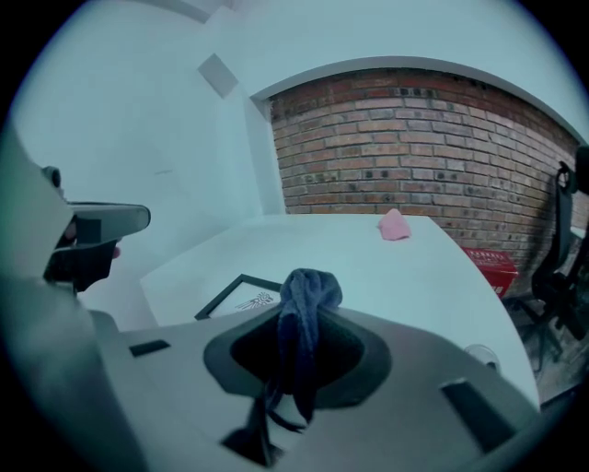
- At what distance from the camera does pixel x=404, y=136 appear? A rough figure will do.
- About 48 cm.
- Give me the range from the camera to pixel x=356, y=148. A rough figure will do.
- About 60 cm.
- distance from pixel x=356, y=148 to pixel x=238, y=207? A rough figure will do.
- About 71 cm.
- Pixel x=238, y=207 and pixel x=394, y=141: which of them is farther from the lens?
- Pixel x=238, y=207.
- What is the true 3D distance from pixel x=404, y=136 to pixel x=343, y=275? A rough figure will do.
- About 72 cm.
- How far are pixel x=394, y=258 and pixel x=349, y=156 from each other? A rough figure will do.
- About 59 cm.
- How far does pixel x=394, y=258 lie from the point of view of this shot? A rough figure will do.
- About 25 cm.
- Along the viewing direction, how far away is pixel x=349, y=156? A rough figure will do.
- About 63 cm.
